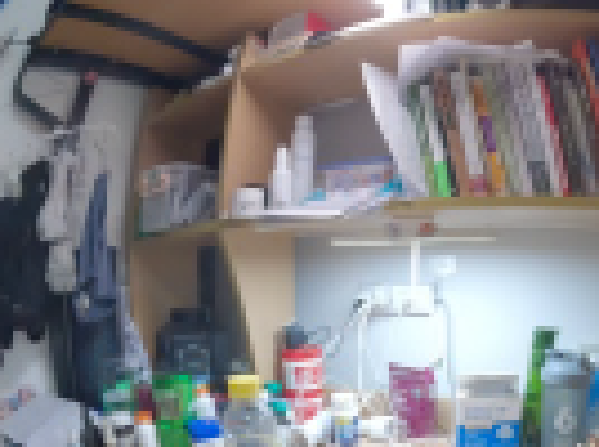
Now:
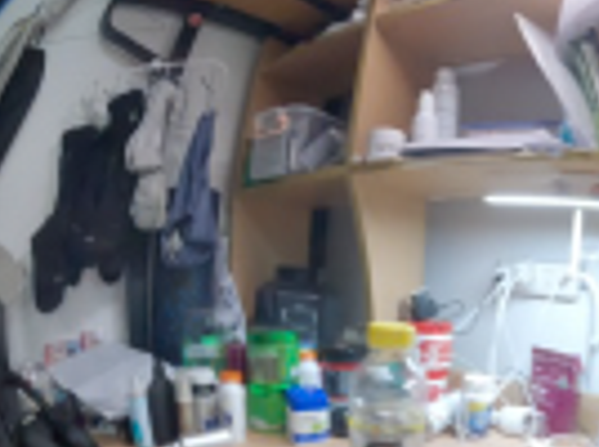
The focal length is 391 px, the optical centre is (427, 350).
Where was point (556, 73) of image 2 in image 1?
[392, 122]
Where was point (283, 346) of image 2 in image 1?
[180, 387]
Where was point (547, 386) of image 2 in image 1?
[405, 396]
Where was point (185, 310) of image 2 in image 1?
[100, 360]
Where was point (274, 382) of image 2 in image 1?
[177, 418]
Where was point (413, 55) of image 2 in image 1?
[277, 102]
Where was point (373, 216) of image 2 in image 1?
[243, 262]
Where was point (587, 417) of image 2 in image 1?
[445, 420]
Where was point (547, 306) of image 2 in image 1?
[407, 321]
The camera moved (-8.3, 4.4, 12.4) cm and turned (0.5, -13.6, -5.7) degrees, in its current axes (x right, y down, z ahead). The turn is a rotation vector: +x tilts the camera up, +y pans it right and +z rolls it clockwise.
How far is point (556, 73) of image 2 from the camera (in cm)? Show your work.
Same point in image 1: (392, 122)
Lens distortion: too large to triangulate
Depth ~ 47.2 cm
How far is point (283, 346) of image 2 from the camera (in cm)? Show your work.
Same point in image 1: (180, 387)
Lens distortion: too large to triangulate
Depth ~ 61.2 cm
